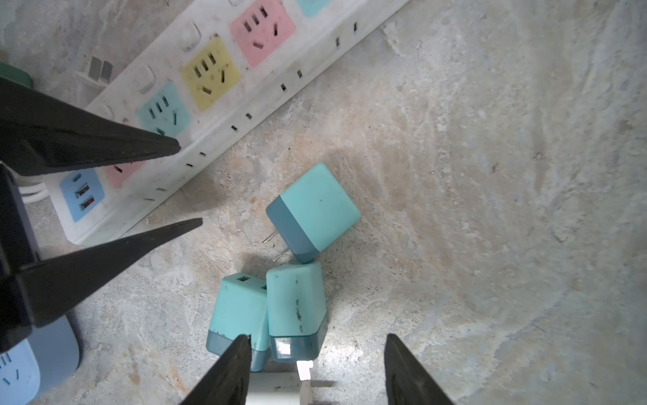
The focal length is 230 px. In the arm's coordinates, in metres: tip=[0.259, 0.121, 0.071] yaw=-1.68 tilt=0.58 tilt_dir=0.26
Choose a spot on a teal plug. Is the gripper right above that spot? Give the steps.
Teal plug: pixel (239, 317)
Going straight down, the gripper lands at: (337, 299)
Gap right in the image ≈ -0.059 m
Gap up in the image ≈ -0.006 m
Image right, in the arm's axes = (cos(yaw), sin(yaw)) = (cos(-1.68), sin(-1.68)) = (-0.109, -0.994)
Image up, in the arm's axes = (-sin(yaw), cos(yaw)) = (0.994, -0.109)
Move = gap right × image right + gap up × image up = -0.059 × (-0.109, -0.994) + (-0.006) × (0.994, -0.109) = (0.000, 0.059) m
Target = tip + move = (0.259, 0.121) + (0.000, 0.059) = (0.259, 0.180) m
Length of the move = √(0.000² + 0.059²) = 0.059 m
Lined up (within 0.02 m)? 0.059 ≥ 0.02, so no
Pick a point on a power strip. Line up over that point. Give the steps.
Power strip: pixel (237, 54)
Going straight down, the gripper lands at: (337, 299)
Gap right in the image ≈ -0.061 m
Gap up in the image ≈ 0.151 m
Image right, in the arm's axes = (cos(yaw), sin(yaw)) = (cos(-1.68), sin(-1.68)) = (-0.109, -0.994)
Image up, in the arm's axes = (-sin(yaw), cos(yaw)) = (0.994, -0.109)
Move = gap right × image right + gap up × image up = -0.061 × (-0.109, -0.994) + 0.151 × (0.994, -0.109) = (0.157, 0.044) m
Target = tip + move = (0.259, 0.121) + (0.157, 0.044) = (0.416, 0.165) m
Length of the move = √(0.157² + 0.044²) = 0.163 m
Already lined up (within 0.02 m)? 0.163 ≥ 0.02, so no
